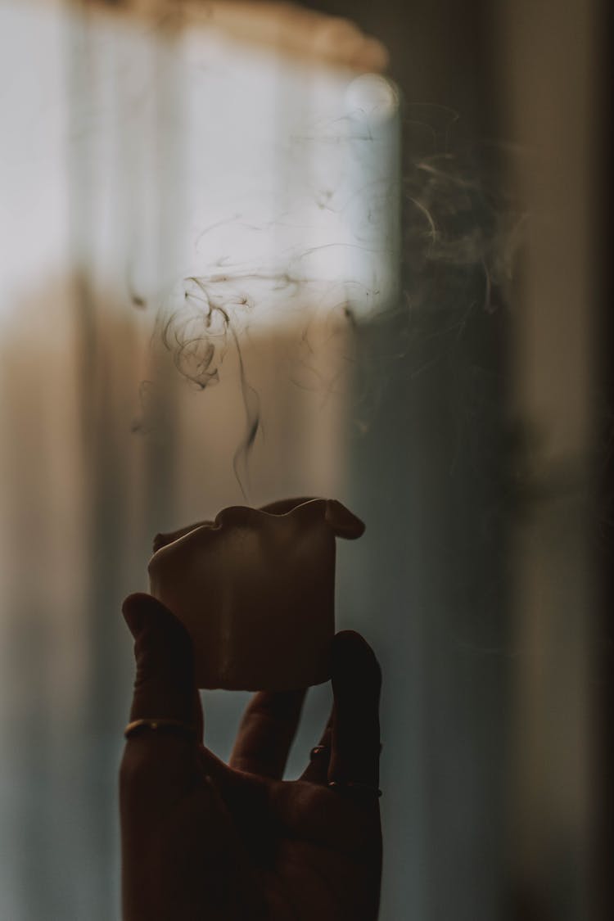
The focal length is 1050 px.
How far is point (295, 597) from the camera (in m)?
0.312
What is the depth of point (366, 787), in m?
0.318
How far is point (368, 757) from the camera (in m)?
0.321
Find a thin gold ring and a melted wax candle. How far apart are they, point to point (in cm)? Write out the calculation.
Thin gold ring: pixel (160, 727), depth ≈ 29.3 cm
Melted wax candle: pixel (256, 592), depth ≈ 31.0 cm
Difference in the image plane ≈ 4.4 cm
Depth difference = 31.0 - 29.3 = 1.7 cm
Distance = sqrt(difference in the image plane^2 + depth difference^2) = sqrt(4.4^2 + 1.7^2) = 4.7 cm
